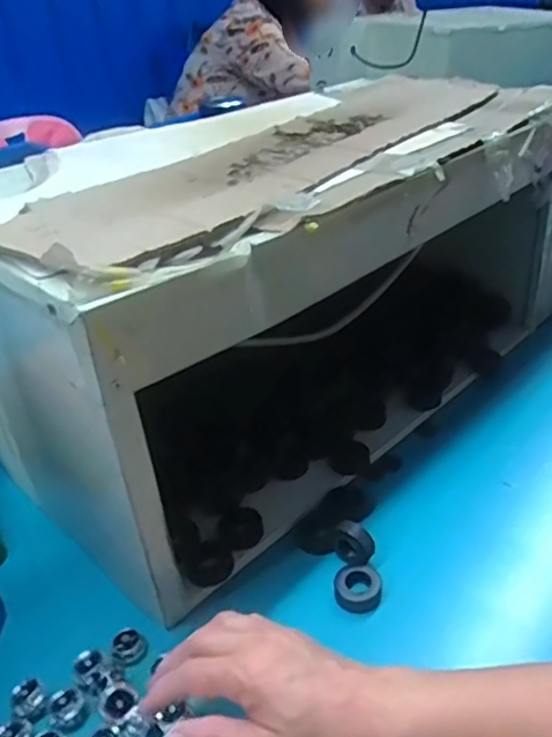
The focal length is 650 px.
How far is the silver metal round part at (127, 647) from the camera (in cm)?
46.3
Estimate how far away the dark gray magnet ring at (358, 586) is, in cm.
50.1
